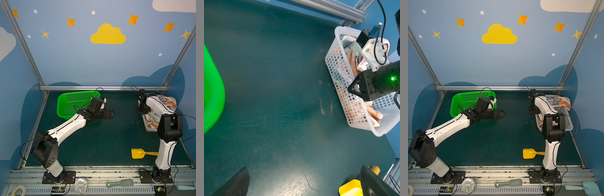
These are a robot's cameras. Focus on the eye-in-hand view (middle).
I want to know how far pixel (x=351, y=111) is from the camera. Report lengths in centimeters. 36.5
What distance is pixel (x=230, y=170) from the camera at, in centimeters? 20.8
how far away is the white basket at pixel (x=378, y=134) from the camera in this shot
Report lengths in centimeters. 31.2
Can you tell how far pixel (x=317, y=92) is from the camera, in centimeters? 37.2
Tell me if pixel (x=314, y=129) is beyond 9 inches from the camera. yes
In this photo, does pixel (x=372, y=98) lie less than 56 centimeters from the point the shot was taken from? yes
